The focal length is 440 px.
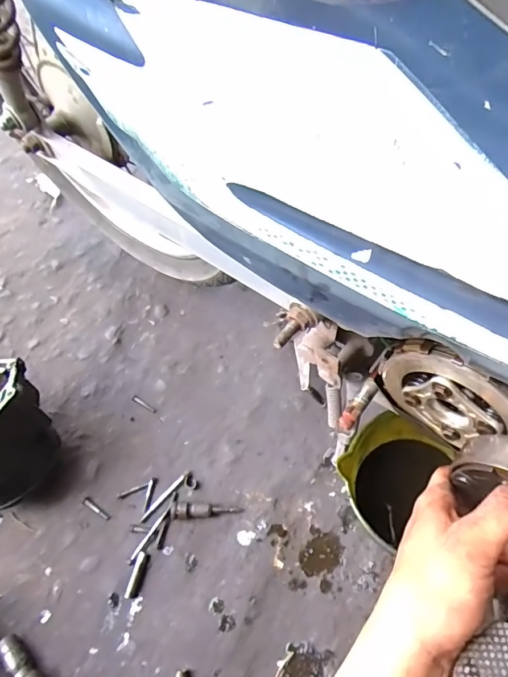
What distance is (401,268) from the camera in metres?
0.21

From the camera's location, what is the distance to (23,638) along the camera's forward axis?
52.1 centimetres

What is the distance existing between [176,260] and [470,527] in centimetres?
53.3

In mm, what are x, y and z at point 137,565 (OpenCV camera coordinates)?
(-143, 279, 544)

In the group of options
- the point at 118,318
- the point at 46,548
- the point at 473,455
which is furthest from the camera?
the point at 118,318

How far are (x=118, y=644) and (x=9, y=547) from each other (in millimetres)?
195

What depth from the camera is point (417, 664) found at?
233 millimetres

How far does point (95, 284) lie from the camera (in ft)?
2.62

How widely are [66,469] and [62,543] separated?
0.310 ft

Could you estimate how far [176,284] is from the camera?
0.77 meters

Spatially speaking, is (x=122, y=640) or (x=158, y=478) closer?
(x=122, y=640)

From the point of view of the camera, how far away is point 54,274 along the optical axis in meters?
0.82

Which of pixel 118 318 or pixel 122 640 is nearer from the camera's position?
pixel 122 640

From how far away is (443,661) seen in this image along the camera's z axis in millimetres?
242

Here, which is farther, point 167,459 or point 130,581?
point 167,459

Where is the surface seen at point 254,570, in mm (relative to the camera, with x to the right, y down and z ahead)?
(0, 283, 539)

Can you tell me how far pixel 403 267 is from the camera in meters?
0.20

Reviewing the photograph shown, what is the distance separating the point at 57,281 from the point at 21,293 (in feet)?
0.21

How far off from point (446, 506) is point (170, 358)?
50.1 centimetres

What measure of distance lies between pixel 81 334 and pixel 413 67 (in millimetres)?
678

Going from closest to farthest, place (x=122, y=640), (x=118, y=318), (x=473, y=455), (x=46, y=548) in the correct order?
(x=473, y=455) → (x=122, y=640) → (x=46, y=548) → (x=118, y=318)

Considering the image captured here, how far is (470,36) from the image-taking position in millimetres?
156

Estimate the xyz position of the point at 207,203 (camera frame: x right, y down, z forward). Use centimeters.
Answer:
(-2.6, -7.6, 24.7)
